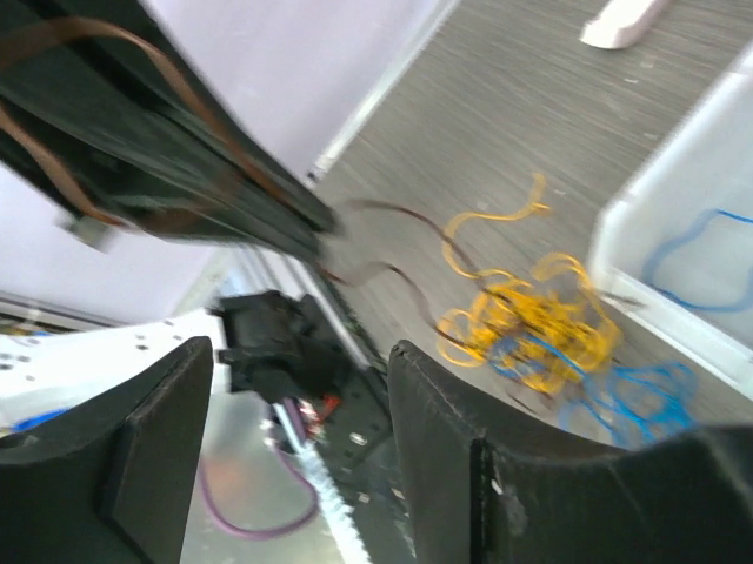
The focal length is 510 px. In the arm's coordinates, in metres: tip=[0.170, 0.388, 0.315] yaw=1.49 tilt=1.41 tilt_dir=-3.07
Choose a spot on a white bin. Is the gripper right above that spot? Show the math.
White bin: pixel (730, 165)
Spot straight below the gripper: (602, 459)
Gap right in the picture ≈ 0.128 m
Gap up in the picture ≈ 0.172 m
Picture right, in the arm's axes = (cos(yaw), sin(yaw)) = (cos(1.49), sin(1.49)) = (0.081, 0.997)
Picture up, in the arm's axes = (-sin(yaw), cos(yaw)) = (-0.997, 0.081)
Move = gap right × picture right + gap up × picture up = 0.128 × (0.081, 0.997) + 0.172 × (-0.997, 0.081) = (-0.161, 0.142) m
Target = tip + move = (0.170, 0.388) + (-0.161, 0.142) = (0.009, 0.530) m
Length of the move = √((-0.161)² + 0.142²) = 0.215 m
Lined up (within 0.02 m)? 0.215 ≥ 0.02, so no
